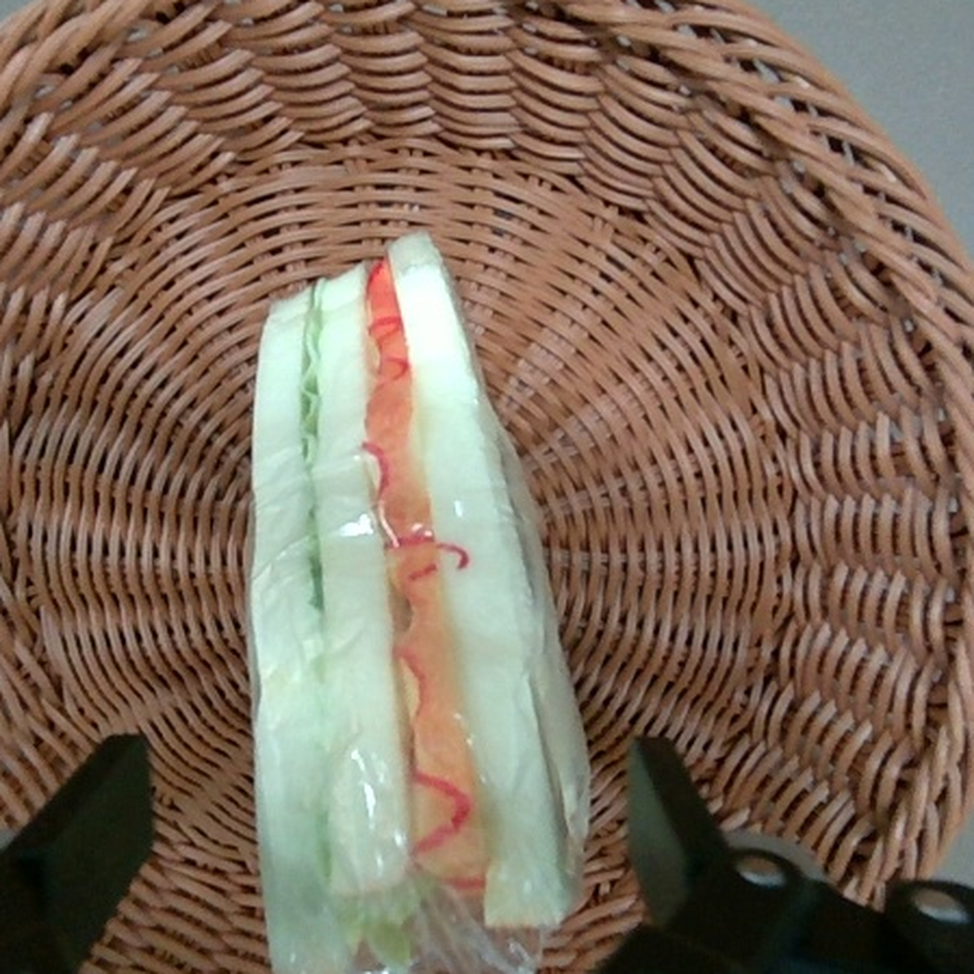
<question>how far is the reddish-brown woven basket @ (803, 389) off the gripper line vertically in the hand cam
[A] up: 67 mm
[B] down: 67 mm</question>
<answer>A</answer>
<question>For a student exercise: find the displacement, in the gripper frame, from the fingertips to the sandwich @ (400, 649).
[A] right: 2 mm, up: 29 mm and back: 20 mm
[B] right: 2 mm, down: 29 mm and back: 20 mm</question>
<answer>A</answer>
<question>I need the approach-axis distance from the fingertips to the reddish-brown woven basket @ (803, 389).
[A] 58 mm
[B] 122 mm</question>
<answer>A</answer>
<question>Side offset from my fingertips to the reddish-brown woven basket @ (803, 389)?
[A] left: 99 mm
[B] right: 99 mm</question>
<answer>B</answer>
